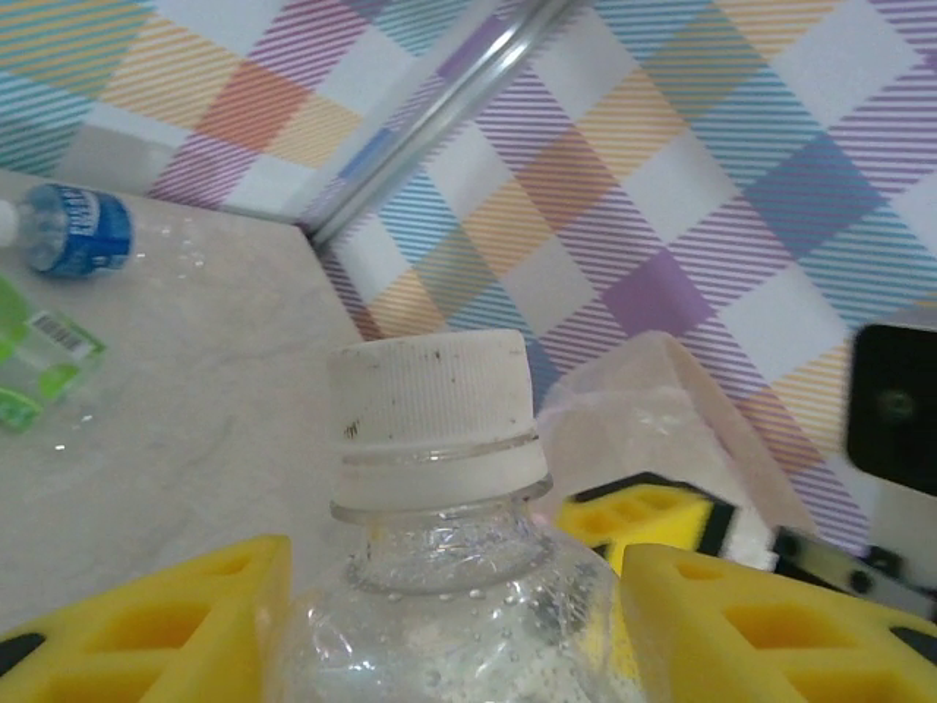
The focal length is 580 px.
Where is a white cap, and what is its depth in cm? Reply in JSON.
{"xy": [434, 431], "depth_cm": 7.9}
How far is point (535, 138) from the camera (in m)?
0.666
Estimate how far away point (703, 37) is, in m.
0.582
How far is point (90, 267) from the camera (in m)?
0.411
